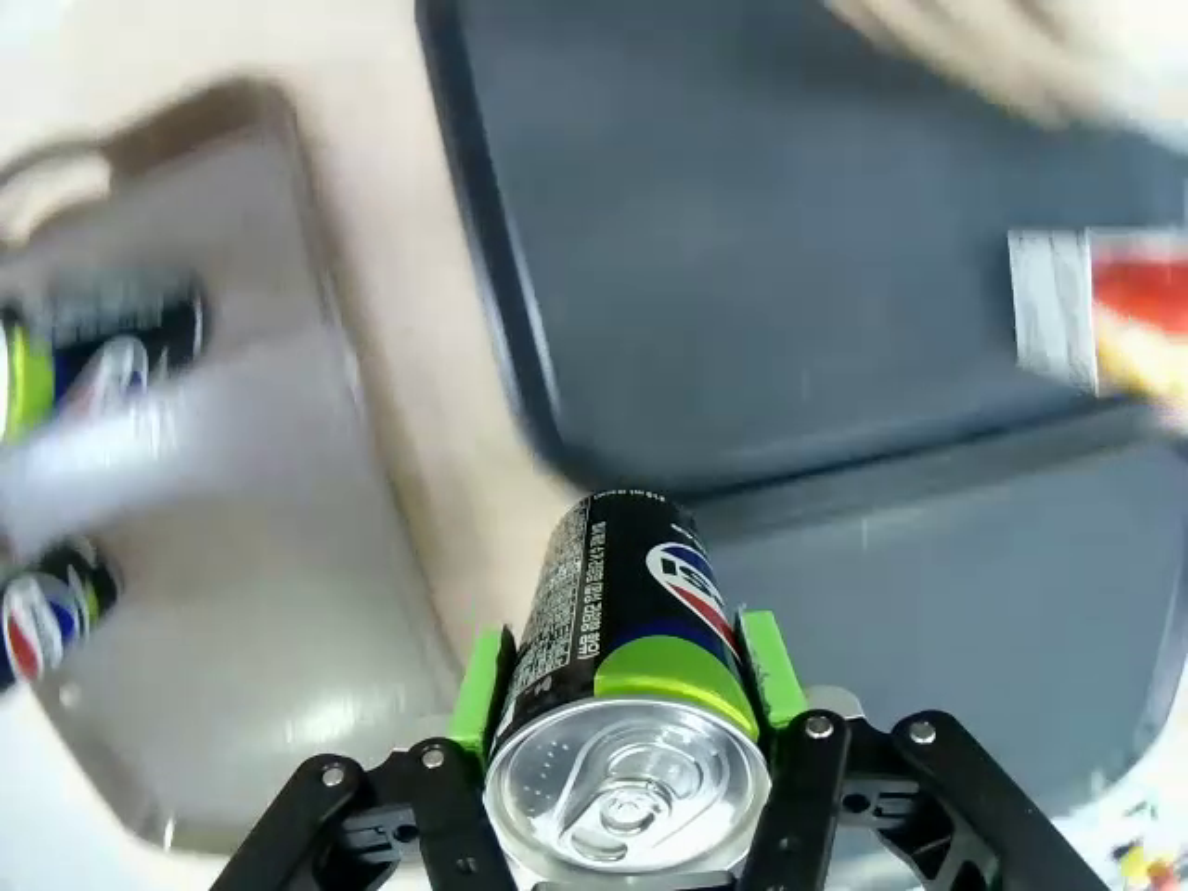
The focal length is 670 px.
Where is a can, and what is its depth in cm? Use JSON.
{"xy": [628, 771], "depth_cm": 10.2}
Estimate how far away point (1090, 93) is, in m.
0.203
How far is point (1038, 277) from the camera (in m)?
0.211
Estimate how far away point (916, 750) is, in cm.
9.0
